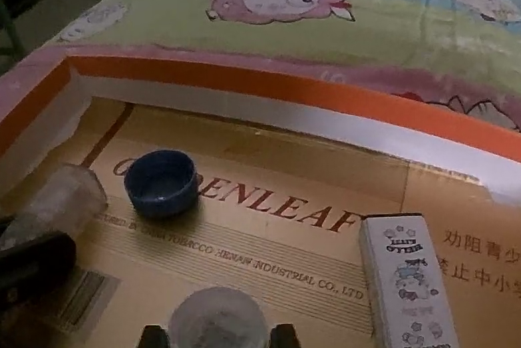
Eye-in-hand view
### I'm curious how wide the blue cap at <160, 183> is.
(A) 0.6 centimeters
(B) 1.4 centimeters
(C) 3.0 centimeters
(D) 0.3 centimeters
C

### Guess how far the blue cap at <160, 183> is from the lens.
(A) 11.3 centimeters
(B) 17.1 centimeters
B

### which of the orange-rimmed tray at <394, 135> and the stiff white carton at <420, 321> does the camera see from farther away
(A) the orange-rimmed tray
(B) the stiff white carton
A

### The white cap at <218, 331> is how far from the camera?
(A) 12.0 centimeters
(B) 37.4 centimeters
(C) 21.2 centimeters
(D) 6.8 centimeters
A

